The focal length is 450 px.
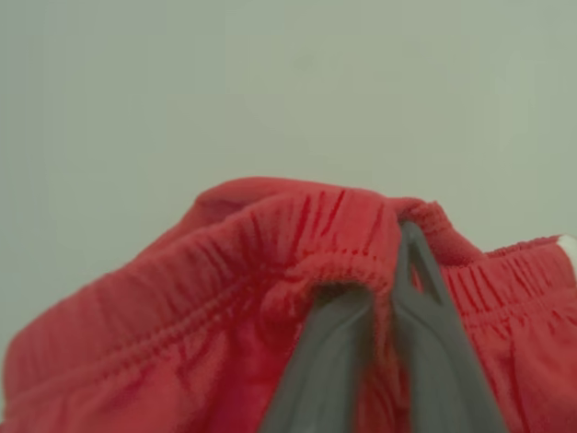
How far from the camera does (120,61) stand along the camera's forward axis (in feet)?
1.285

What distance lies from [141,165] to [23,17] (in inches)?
5.12

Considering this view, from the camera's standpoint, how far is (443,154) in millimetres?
451

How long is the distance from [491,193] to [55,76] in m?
0.415

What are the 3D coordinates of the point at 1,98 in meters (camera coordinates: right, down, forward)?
(-0.209, -0.088, 0.385)

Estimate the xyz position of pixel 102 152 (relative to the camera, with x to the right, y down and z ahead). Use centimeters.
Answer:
(-14.7, -5.3, 41.0)

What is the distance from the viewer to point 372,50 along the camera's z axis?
16.21 inches

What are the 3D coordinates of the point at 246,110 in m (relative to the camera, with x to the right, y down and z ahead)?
(-0.035, -0.095, 0.416)

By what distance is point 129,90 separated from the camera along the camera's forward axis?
1.309 ft

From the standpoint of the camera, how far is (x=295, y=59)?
1.336 ft

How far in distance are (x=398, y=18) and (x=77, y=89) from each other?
0.899 feet

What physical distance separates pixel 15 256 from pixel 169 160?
5.68 inches

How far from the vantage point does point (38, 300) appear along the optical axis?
1.424 feet

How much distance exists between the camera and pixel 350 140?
1.430 ft

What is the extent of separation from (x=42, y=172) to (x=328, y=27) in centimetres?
26.2

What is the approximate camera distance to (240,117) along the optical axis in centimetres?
41.8

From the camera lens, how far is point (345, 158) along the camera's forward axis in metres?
0.439

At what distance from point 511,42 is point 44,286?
0.494 m
